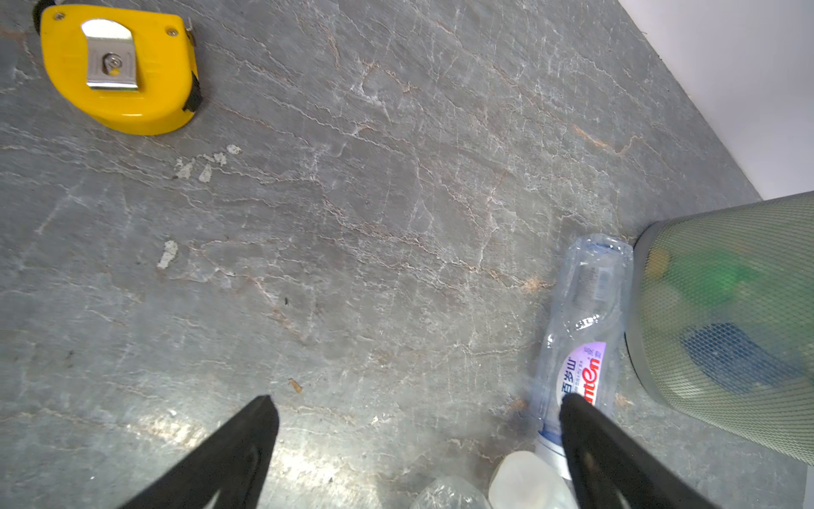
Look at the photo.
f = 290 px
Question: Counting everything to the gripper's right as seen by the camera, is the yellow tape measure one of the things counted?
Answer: no

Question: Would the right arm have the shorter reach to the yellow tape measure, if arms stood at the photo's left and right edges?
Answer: no

